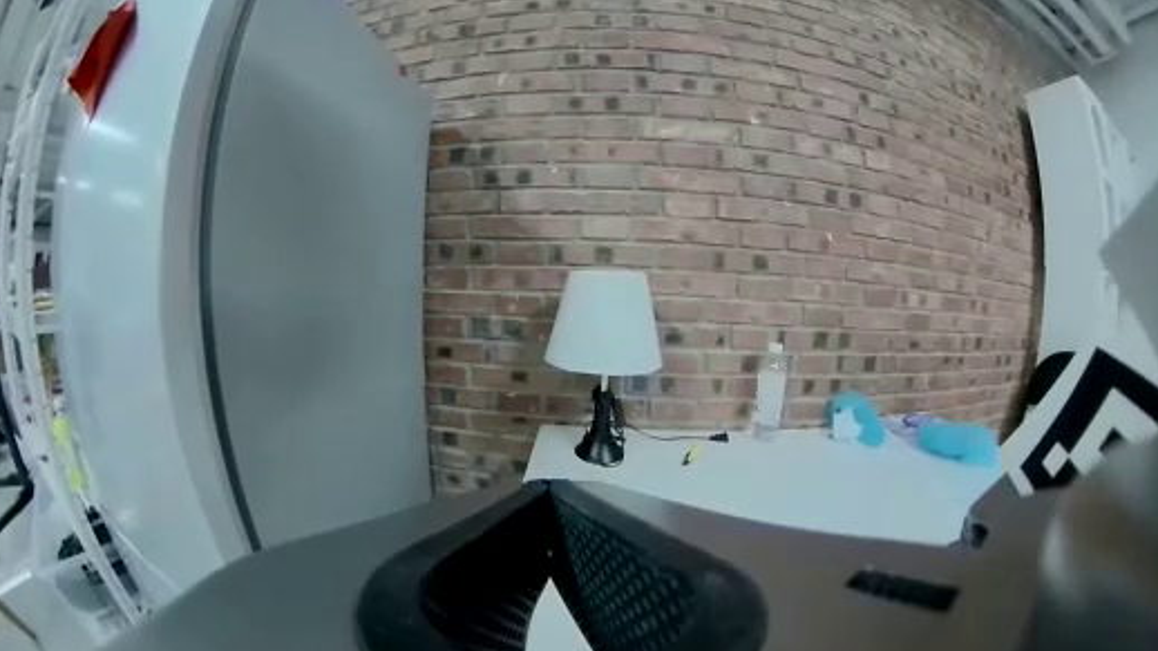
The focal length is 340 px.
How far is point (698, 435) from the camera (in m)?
0.722
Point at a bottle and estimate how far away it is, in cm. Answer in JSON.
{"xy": [772, 376], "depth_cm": 65.9}
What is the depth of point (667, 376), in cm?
74.7
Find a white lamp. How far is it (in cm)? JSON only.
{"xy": [604, 334], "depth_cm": 54.7}
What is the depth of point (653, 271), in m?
0.726
